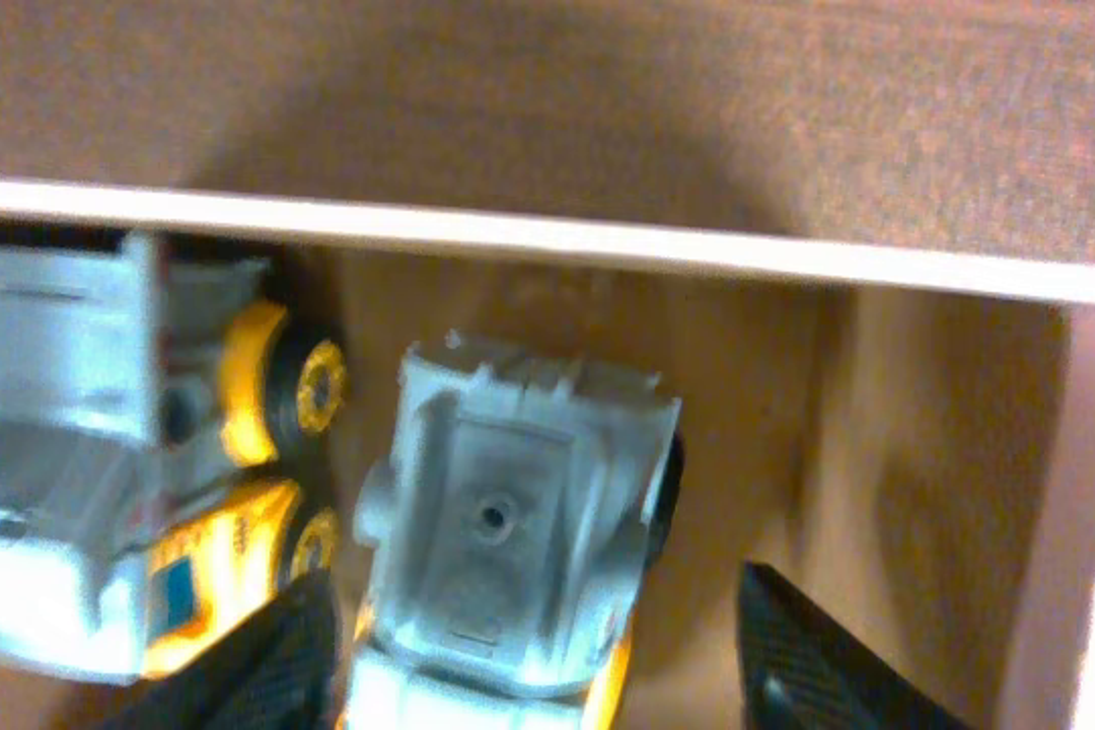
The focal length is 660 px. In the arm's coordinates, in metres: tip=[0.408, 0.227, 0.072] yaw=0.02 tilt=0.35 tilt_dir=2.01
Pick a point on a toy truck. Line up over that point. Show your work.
Toy truck: at (104, 505)
Spot straight below the gripper: (527, 577)
Gap right in the picture ≈ -0.075 m
Gap up in the picture ≈ 0.006 m
Picture right, in the arm's axes = (cos(yaw), sin(yaw)) = (cos(0.02), sin(0.02)) = (1.000, 0.020)
Picture up, in the arm's axes = (-sin(yaw), cos(yaw)) = (-0.020, 1.000)
Move = gap right · picture right + gap up · picture up = -0.075 · (1.000, 0.020) + 0.006 · (-0.020, 1.000) = (-0.075, 0.005) m
Target = tip + move = (0.408, 0.227) + (-0.075, 0.005) = (0.333, 0.232) m
Distance to move = √((-0.075)² + 0.005²) = 0.075 m
Lined up before moving (within 0.02 m)? 0.075 ≥ 0.02, so no
